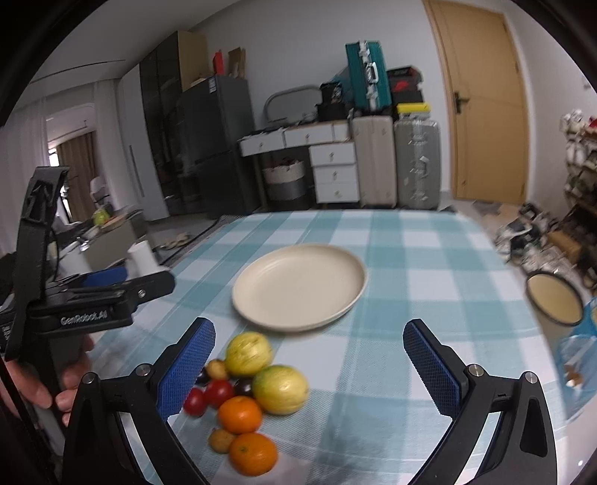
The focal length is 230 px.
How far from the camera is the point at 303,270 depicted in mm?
385

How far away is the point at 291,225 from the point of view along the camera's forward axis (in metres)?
0.58

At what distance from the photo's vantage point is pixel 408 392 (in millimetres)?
179

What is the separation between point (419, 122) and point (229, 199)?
1804 millimetres

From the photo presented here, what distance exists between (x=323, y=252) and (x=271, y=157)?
2037 mm

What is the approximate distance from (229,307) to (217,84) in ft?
6.89

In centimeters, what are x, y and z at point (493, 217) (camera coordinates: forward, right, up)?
(144.9, 154.6, 34.2)

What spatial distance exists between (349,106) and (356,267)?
1688mm

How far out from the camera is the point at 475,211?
5.230ft

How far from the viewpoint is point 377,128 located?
55.51 inches

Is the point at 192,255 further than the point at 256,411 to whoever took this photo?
Yes

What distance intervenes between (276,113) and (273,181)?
2.540 ft

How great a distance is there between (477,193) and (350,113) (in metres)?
1.47

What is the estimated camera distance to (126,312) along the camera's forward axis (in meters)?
0.10

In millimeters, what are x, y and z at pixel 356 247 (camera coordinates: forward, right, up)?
(438, 90, 21)

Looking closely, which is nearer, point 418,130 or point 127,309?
point 127,309

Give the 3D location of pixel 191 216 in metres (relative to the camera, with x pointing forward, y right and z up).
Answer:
(2.489, -1.427, 0.496)

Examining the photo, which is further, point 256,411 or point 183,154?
point 183,154

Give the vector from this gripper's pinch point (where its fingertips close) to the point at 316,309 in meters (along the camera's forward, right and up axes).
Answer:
(0.173, 0.007, -0.032)

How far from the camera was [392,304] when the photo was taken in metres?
0.29

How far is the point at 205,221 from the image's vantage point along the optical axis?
2.29m

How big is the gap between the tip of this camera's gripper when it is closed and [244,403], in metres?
0.11

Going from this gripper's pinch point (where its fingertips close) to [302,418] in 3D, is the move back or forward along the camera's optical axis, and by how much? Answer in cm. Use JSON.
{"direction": "forward", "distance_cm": 4.6}

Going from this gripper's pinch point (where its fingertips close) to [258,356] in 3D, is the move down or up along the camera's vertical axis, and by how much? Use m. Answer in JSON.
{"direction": "down", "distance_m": 0.059}

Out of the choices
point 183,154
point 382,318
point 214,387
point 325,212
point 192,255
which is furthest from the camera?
point 183,154

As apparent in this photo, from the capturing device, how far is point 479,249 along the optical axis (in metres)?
0.36

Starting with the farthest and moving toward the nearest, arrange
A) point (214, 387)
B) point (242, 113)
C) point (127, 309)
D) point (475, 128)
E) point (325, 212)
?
1. point (242, 113)
2. point (475, 128)
3. point (325, 212)
4. point (214, 387)
5. point (127, 309)
